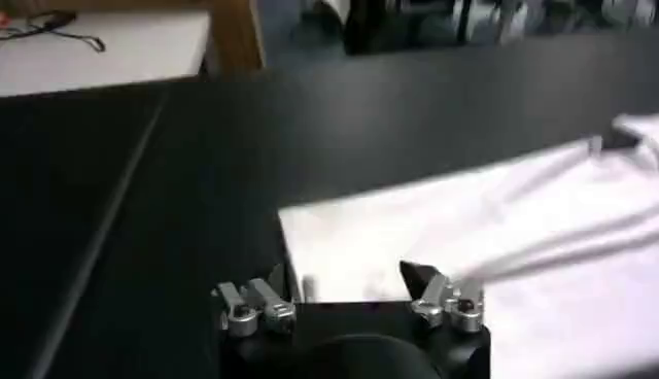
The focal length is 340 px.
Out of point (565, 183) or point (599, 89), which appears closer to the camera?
point (565, 183)

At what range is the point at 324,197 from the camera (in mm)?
365

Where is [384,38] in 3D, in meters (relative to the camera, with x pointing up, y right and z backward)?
(0.709, 0.270, -1.589)

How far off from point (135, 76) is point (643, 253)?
786 millimetres

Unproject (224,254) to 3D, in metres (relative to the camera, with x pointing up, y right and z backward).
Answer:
(-0.060, -0.095, -0.315)

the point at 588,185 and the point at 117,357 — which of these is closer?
the point at 117,357

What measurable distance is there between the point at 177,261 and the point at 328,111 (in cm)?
29.6

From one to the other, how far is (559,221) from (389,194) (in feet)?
0.48

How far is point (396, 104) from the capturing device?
1.650 feet

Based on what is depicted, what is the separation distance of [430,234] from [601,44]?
0.61m

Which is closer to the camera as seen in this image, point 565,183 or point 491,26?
point 565,183

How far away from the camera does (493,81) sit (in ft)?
1.77

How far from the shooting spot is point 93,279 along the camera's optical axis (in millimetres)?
300

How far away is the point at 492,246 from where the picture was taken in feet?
0.90

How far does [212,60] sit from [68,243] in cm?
96.8

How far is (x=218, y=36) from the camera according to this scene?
1.12 meters

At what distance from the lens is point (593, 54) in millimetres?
593

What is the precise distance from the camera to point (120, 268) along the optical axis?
30.9 cm

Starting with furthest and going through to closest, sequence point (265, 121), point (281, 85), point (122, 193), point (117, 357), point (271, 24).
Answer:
point (271, 24), point (281, 85), point (265, 121), point (122, 193), point (117, 357)

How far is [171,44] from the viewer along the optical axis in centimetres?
78.8

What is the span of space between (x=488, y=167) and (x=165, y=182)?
0.37 metres

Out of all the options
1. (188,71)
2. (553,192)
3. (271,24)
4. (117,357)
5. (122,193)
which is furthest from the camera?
(271,24)

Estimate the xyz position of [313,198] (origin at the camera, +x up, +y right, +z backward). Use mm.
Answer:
(-9, -14, -364)
